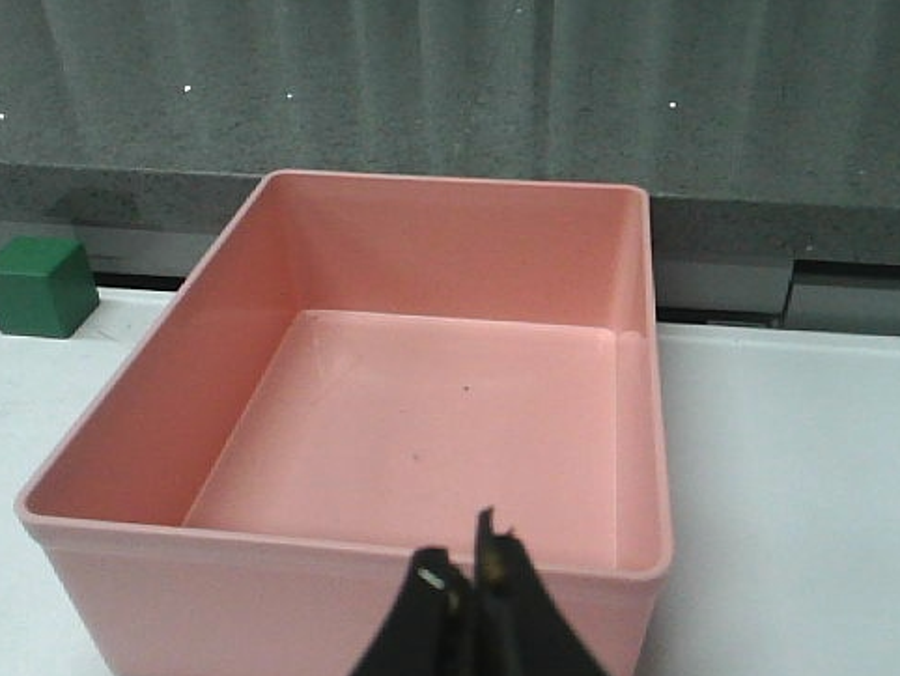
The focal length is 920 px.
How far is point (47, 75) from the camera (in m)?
0.762
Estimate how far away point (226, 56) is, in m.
0.800
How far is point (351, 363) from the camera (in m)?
0.575
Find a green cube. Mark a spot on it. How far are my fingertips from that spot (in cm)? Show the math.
Where the fingertips would meet: at (477, 615), depth ≈ 11.7 cm
Green cube: at (38, 282), depth ≈ 58.6 cm
Forward = object depth - fingertip depth = 58.6 - 11.7 = 46.9 cm
Right of the fingertips ≈ -26.6 cm
Down from the fingertips ≈ -8.3 cm
Distance = √(forward² + right² + down²) = √(46.9² + (-26.6)² + (-8.3)²) = 54.6 cm
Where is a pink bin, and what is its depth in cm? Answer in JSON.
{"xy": [394, 355], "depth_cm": 58.2}
